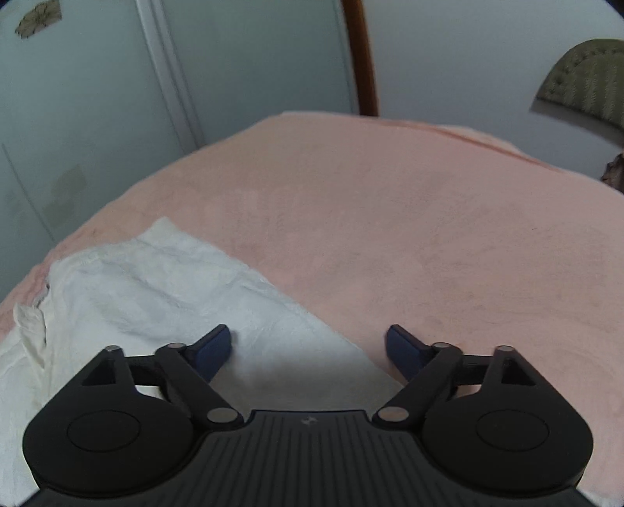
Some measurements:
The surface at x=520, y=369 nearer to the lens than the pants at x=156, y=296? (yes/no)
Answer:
Yes.
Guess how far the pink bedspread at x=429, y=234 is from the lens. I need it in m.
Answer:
Approximately 0.205 m.
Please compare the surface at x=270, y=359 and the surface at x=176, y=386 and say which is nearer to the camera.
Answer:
The surface at x=176, y=386.
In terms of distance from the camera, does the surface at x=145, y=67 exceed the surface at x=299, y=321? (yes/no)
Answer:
Yes.
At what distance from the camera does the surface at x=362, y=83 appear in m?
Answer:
Approximately 1.146 m.
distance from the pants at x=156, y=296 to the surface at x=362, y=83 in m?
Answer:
Approximately 1.338 m.
